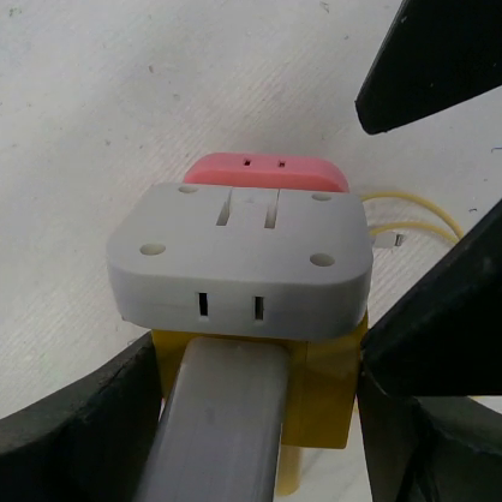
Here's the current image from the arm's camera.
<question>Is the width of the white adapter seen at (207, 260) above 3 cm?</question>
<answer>Yes.</answer>
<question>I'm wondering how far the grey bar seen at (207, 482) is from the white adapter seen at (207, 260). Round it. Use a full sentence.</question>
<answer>From the white adapter seen at (207, 260) to the grey bar seen at (207, 482) it is 5 cm.</answer>
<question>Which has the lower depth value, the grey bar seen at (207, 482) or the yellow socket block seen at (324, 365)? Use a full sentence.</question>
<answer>Looking at the grey bar seen at (207, 482) and the yellow socket block seen at (324, 365), what sits nearer the lens is the grey bar.</answer>
